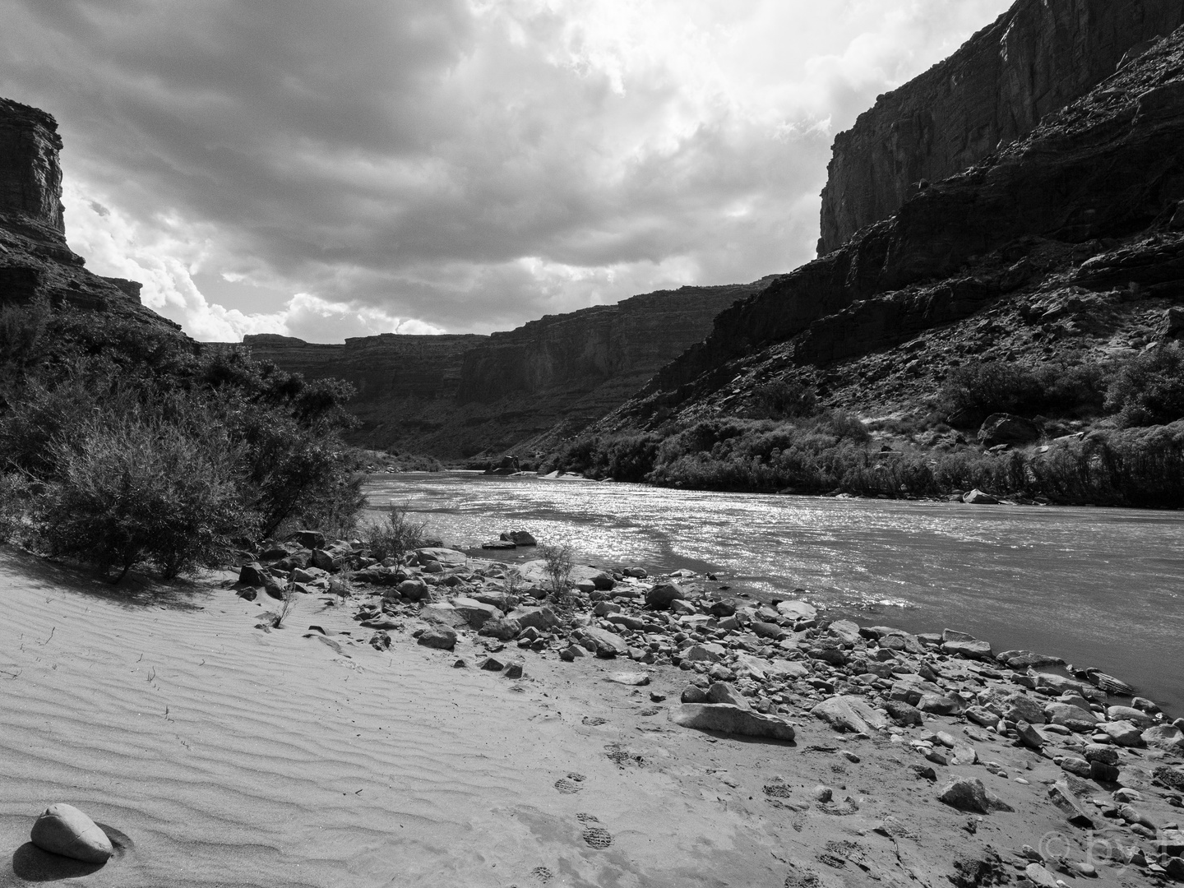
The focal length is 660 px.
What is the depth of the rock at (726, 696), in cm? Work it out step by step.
Opposite edges: (706, 695), (750, 705)
Actual span ≈ 35.3 cm
Span in pixels = √((750 - 706)² + (705 - 695)²) = 45 px
Depth = focal length × actual span / span in pixels = 660 × 35.3 / 45 = 517.7 cm
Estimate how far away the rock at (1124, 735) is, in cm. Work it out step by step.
Opposite edges: (1101, 730), (1141, 730)
Actual span ≈ 30.3 cm
Span in pixels = 1141 - 1101 = 40 px
Depth = focal length × actual span / span in pixels = 660 × 30.3 / 40 = 499.9 cm
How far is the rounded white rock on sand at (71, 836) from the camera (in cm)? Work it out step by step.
Opposite edges: (33, 825), (113, 851)
Actual span ≈ 28.3 cm
Span in pixels = √((113 - 33)² + (851 - 825)²) = 84 px
Depth = focal length × actual span / span in pixels = 660 × 28.3 / 84 = 222.4 cm
